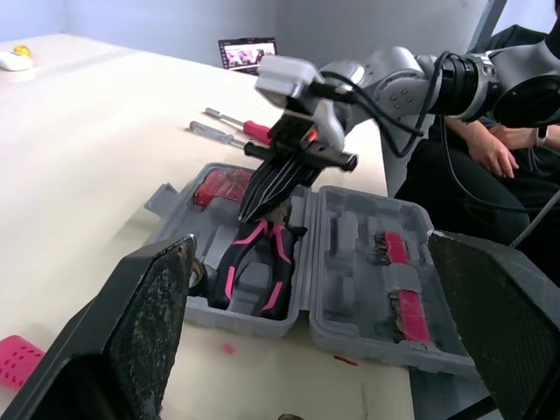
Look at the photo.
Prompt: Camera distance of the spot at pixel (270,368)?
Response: Somewhere near 20.7 cm.

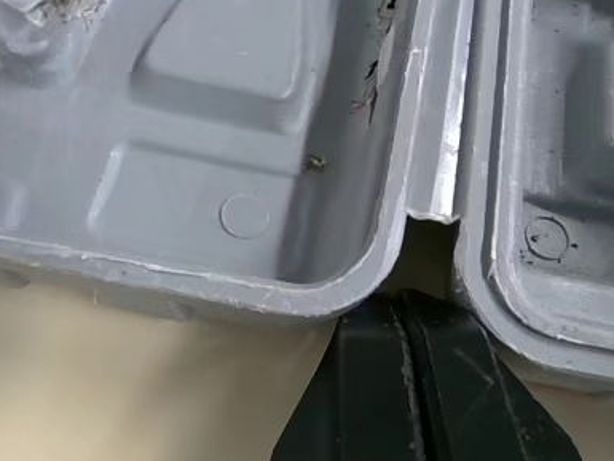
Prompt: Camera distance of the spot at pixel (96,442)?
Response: Somewhere near 8.9 cm.

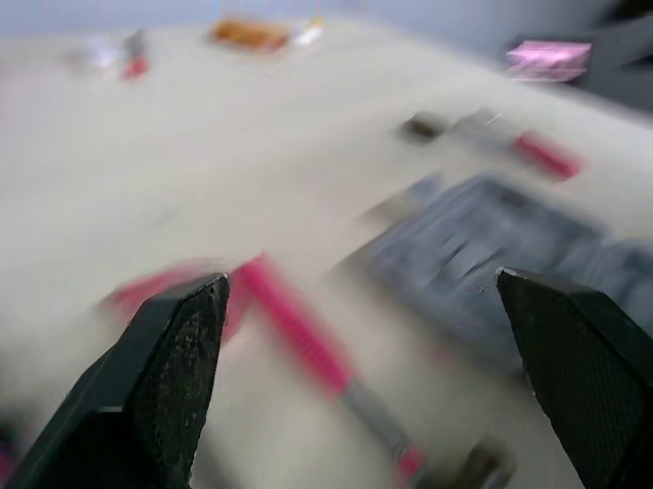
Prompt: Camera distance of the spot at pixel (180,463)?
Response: Somewhere near 6.9 cm.

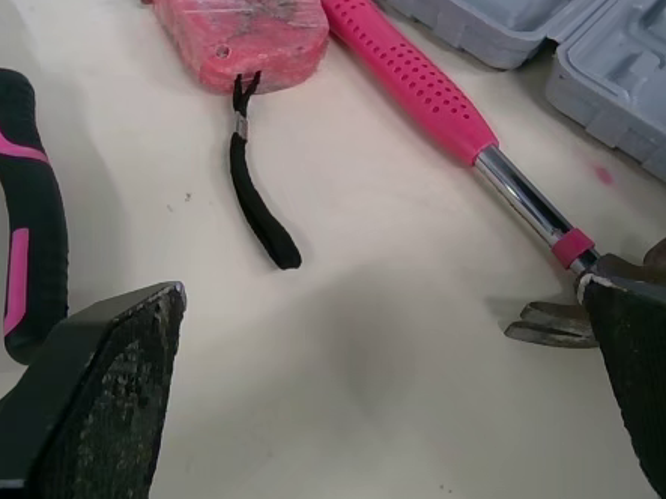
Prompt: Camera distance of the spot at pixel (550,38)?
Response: Somewhere near 23.6 cm.

